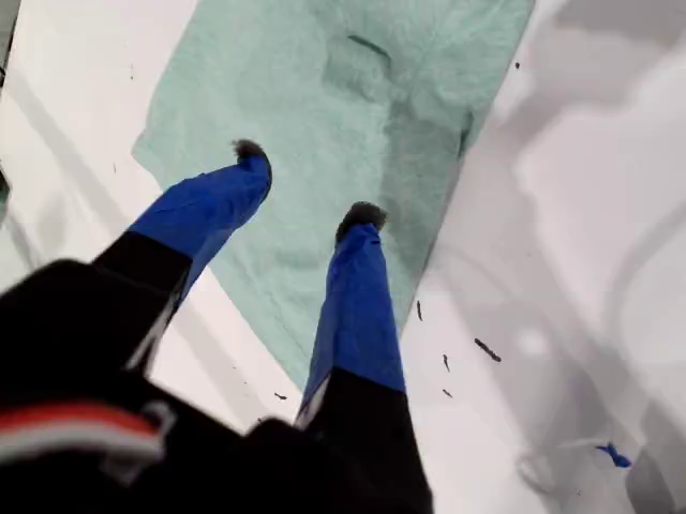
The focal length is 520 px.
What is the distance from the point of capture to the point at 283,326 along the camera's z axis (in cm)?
35.1

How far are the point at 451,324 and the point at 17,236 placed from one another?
49.4 centimetres

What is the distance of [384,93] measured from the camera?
26.8 centimetres

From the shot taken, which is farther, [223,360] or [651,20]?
[223,360]

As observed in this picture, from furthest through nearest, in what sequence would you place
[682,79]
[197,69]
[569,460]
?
1. [197,69]
2. [569,460]
3. [682,79]

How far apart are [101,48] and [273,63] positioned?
186mm

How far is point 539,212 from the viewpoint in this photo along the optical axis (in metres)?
0.239

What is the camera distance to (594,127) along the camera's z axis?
0.726ft

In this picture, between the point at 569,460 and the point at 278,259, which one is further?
the point at 278,259

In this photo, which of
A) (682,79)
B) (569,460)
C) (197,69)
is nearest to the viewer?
(682,79)

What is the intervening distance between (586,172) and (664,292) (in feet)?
0.192

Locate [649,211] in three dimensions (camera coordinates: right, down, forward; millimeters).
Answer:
(126, -19, 216)

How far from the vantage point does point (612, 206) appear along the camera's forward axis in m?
0.222

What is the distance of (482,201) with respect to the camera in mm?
253

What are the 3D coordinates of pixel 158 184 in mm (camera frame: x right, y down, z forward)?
(-138, -55, 401)

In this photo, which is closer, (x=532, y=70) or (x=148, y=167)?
(x=532, y=70)

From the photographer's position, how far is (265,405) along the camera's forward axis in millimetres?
376

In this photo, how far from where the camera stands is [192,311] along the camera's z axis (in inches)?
16.06

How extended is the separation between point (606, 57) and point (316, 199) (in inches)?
6.33

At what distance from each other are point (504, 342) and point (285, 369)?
156 millimetres

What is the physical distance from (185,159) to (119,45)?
105 millimetres

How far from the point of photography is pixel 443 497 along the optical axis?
29.5 centimetres

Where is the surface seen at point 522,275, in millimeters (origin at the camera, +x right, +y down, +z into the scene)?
(86, 9, 249)
